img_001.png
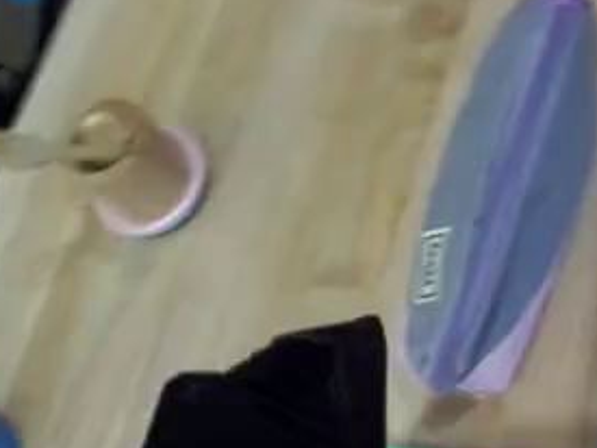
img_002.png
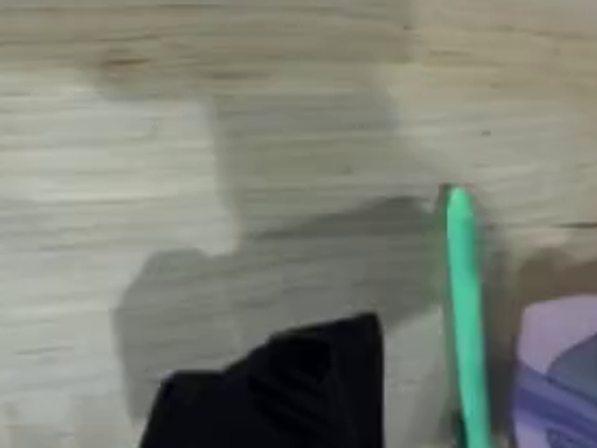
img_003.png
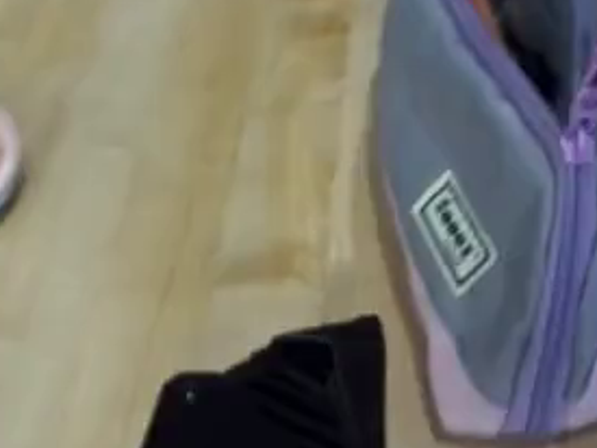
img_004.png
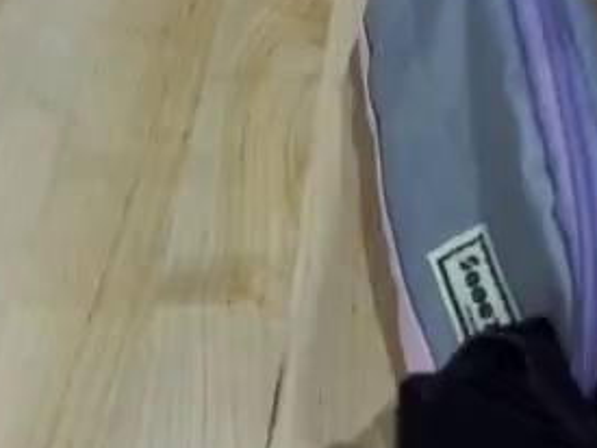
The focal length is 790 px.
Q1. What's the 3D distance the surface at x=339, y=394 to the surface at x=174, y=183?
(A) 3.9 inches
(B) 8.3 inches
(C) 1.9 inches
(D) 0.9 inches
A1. A

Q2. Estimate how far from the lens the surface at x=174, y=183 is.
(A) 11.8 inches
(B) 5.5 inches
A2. A

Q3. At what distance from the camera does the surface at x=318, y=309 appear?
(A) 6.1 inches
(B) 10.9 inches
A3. B

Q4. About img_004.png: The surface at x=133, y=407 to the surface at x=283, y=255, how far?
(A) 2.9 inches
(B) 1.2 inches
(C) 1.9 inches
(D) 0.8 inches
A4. A

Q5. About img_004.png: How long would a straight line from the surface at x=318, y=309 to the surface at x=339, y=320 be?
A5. 0.3 inches.

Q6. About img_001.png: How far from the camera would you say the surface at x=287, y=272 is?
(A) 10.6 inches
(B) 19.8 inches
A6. B

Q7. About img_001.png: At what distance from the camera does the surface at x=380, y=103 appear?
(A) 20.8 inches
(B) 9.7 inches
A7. A

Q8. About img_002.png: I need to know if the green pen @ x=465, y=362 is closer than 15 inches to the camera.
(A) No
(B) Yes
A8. B

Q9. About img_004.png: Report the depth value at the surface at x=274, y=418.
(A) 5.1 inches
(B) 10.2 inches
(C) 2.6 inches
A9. B

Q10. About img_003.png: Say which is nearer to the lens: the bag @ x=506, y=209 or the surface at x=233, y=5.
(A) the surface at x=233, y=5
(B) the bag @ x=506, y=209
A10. B

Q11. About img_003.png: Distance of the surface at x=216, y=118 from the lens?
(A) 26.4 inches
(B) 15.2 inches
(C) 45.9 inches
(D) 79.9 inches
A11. B

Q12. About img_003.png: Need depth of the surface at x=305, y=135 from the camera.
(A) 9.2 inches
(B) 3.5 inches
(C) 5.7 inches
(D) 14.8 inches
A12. D

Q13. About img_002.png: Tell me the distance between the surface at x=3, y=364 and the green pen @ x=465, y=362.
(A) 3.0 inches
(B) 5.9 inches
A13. B

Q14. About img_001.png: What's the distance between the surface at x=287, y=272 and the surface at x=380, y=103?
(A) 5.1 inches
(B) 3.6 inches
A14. A

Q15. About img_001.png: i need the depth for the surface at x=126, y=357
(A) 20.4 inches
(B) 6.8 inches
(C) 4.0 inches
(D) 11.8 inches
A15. A

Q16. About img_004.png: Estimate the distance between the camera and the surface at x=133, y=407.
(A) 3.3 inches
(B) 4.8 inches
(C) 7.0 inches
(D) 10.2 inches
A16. D

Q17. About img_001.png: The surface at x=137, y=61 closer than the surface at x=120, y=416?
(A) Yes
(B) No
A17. B

